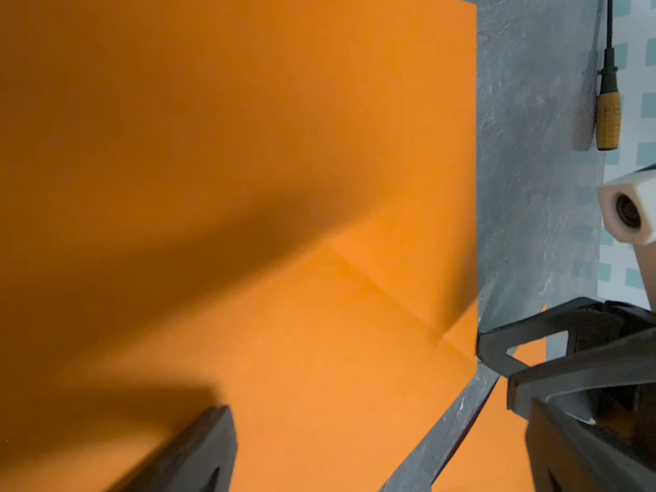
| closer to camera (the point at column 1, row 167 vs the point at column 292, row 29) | the point at column 1, row 167 |
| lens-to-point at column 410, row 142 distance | 5.5 inches |
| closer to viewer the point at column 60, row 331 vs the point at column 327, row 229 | the point at column 60, row 331 |
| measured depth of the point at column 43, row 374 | 3.1 inches |
